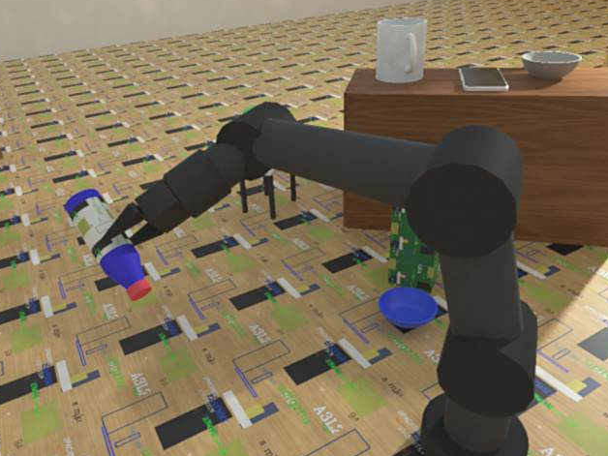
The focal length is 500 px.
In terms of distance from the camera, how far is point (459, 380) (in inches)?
18.78

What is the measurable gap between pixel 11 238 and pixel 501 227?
38.78 inches

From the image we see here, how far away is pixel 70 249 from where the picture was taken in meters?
0.973

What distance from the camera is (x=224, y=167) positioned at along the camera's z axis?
25.73 inches

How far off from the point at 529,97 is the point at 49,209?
1.004m

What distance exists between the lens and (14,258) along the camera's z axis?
94.9cm

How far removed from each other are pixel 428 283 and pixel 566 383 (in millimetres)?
233

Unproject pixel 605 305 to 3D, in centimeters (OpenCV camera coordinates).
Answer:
(45.3, 11.6, 78.1)

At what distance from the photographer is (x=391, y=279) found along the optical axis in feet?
2.746

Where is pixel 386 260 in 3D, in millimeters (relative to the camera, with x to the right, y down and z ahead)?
(146, 58, 903)

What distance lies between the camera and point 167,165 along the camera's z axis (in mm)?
1330

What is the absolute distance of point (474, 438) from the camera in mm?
523

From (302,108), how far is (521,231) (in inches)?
38.11

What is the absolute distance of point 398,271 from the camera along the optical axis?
2.702 ft

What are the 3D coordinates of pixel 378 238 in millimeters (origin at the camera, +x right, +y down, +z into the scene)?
(141, 20, 969)

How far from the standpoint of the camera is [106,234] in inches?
25.03
